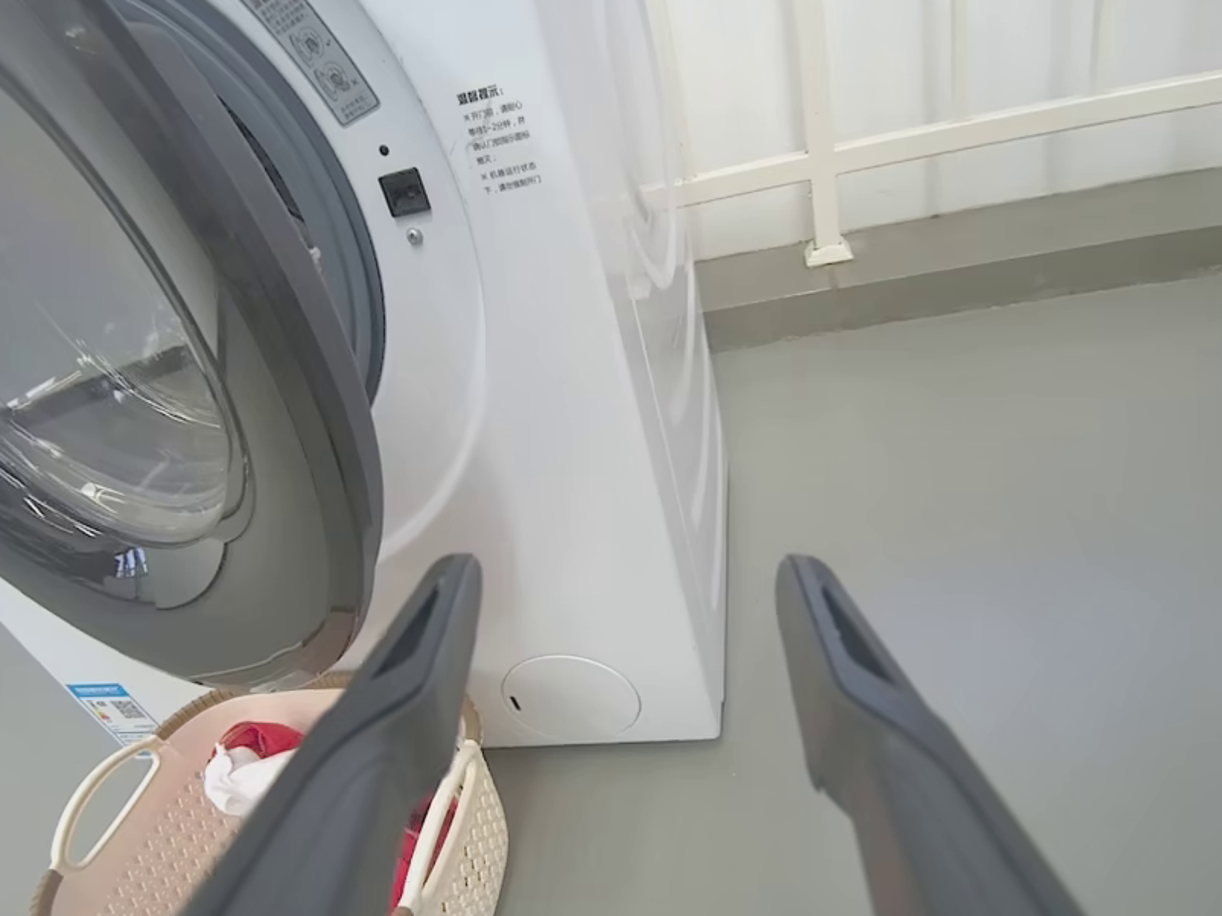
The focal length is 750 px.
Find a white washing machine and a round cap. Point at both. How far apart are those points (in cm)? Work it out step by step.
White washing machine: at (577, 411), depth ≈ 41.1 cm
Round cap: at (569, 694), depth ≈ 55.3 cm
Gap in the image plane ≈ 20.4 cm
Depth gap = 55.3 - 41.1 = 14.2 cm
Distance = √(gap in the image plane² + depth gap²) = √(20.4² + 14.2²) = 24.9 cm
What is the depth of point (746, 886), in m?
0.483
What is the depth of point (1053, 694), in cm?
54.0
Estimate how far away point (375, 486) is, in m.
0.308
